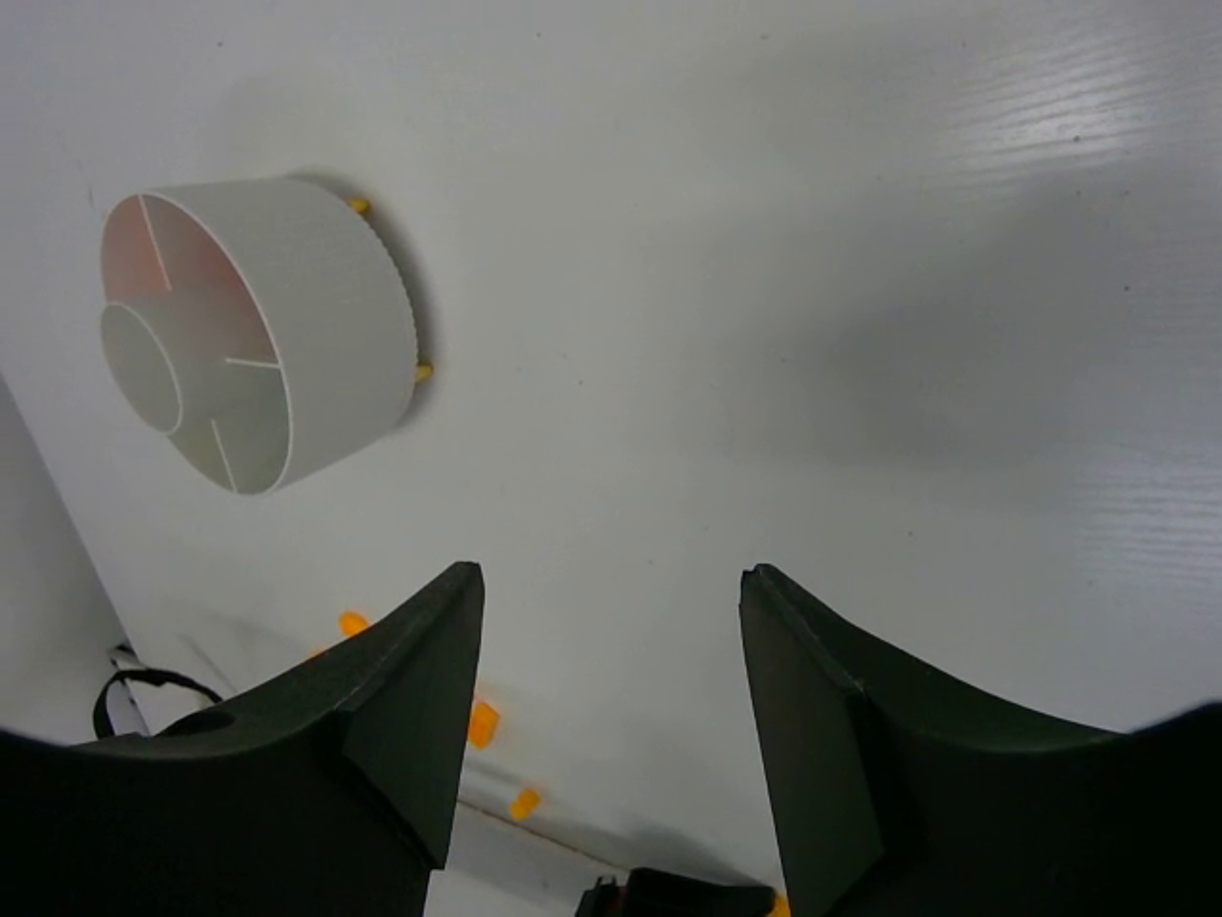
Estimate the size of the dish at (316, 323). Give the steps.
Real size: about 14.3 cm
Edge pixels: (104, 351), (415, 321)
Size in pixels = sqrt((415 - 104)^2 + (351 - 321)^2) = 312 px
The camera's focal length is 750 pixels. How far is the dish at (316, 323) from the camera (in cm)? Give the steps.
Distance = focal length * real size / size in pixels = 750 * 14.3 / 312 = 34.4 cm
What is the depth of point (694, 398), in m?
0.320
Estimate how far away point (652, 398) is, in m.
0.332
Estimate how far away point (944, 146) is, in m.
0.234
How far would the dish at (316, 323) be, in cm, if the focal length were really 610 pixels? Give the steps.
Distance = focal length * real size / size in pixels = 610 * 14.3 / 312 = 28.0 cm
